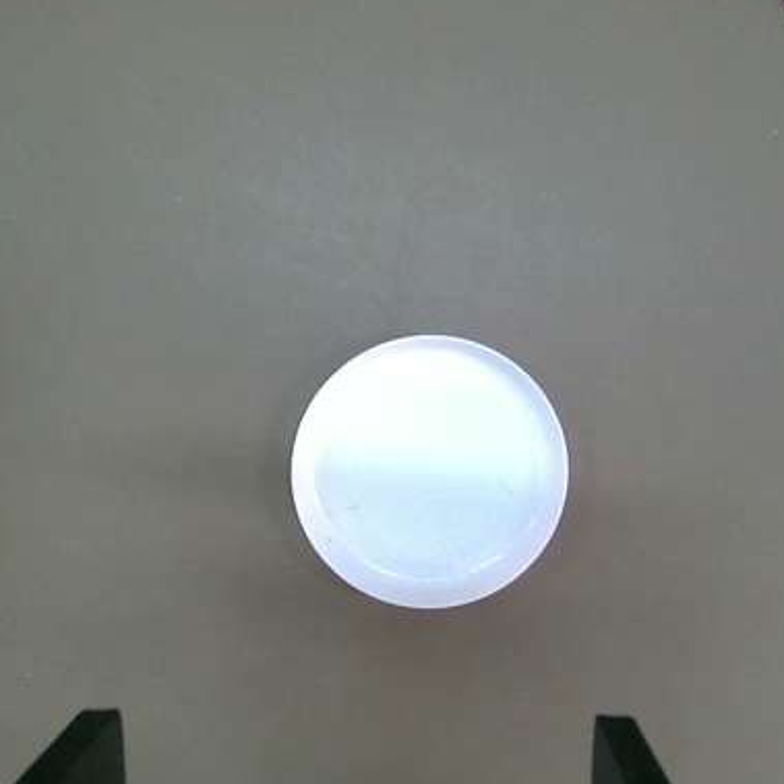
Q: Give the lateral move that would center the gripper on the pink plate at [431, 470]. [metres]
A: Right: 0.023 metres
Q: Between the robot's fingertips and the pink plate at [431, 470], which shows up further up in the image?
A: The pink plate at [431, 470]
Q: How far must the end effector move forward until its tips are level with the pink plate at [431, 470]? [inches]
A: About 15.2 inches
